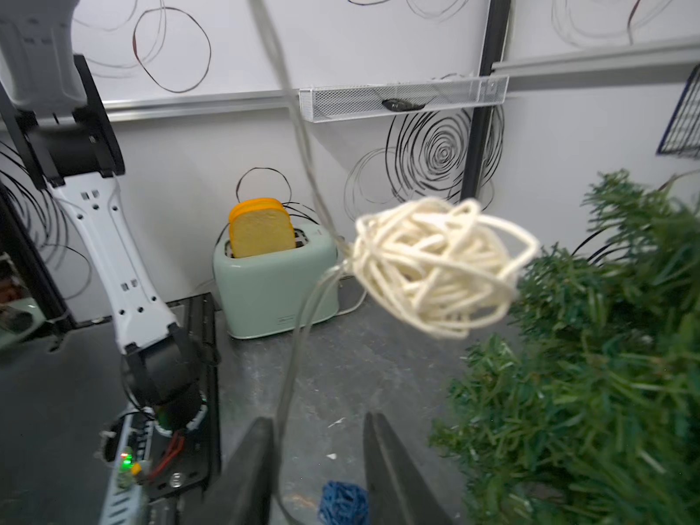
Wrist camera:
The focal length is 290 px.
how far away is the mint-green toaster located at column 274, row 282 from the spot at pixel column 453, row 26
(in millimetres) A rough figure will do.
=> 656 mm
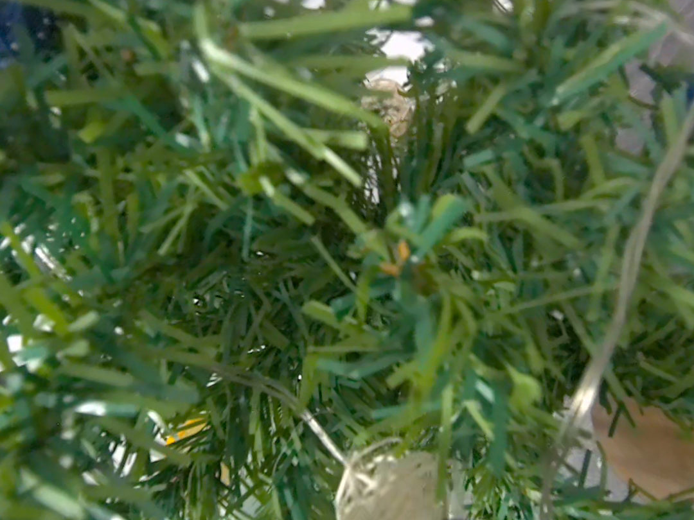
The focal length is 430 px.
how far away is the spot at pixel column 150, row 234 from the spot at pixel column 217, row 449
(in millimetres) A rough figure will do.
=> 62 mm
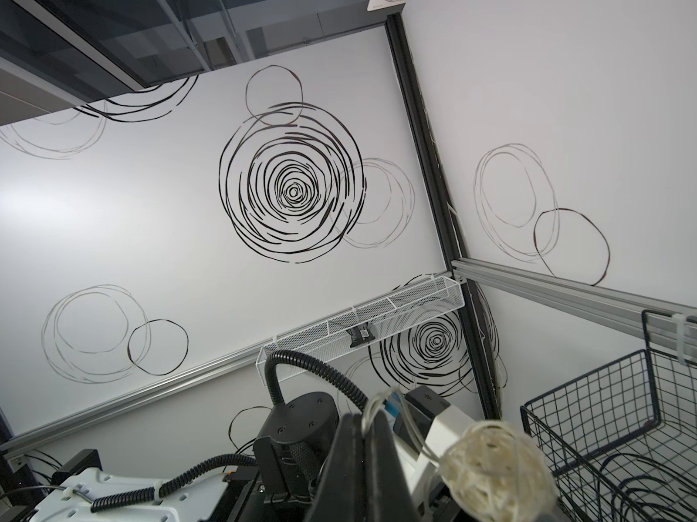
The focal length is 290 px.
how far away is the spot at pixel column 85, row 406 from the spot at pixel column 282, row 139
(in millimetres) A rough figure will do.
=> 682 mm
